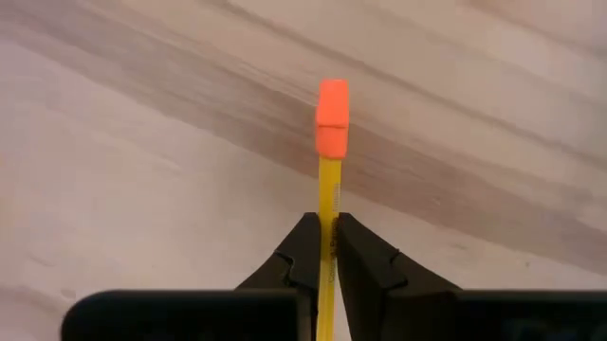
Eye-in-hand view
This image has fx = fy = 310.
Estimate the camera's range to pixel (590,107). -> Approximately 0.122 m.
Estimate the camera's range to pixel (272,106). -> Approximately 0.131 m.
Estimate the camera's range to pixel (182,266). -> Approximately 0.144 m.
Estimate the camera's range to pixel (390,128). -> Approximately 0.129 m.
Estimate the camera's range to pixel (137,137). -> Approximately 0.137 m.
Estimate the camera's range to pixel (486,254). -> Approximately 0.133 m.
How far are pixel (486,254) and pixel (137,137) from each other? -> Approximately 0.162 m.
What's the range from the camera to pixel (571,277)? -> Approximately 0.132 m.
